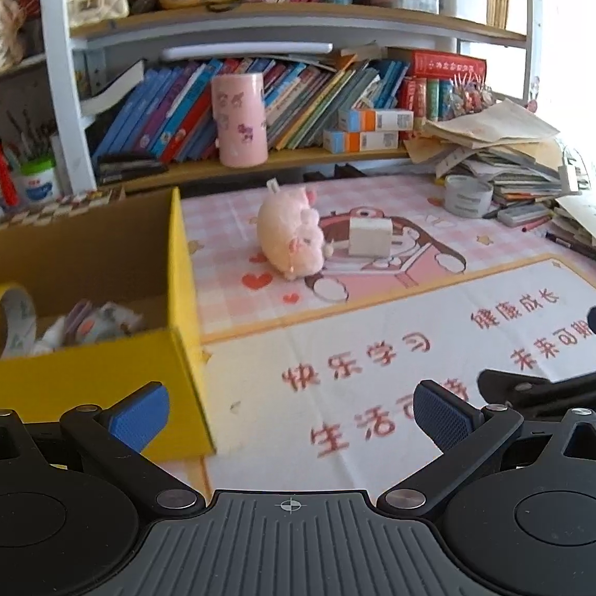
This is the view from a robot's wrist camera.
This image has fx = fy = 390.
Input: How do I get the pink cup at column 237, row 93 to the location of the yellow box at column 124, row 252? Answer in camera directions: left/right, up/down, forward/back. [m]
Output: left by 0.077, down by 0.275 and back by 0.205
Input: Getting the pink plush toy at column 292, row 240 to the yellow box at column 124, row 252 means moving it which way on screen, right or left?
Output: left
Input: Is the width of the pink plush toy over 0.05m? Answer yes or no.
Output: Yes
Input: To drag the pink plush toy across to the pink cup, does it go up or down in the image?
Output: up
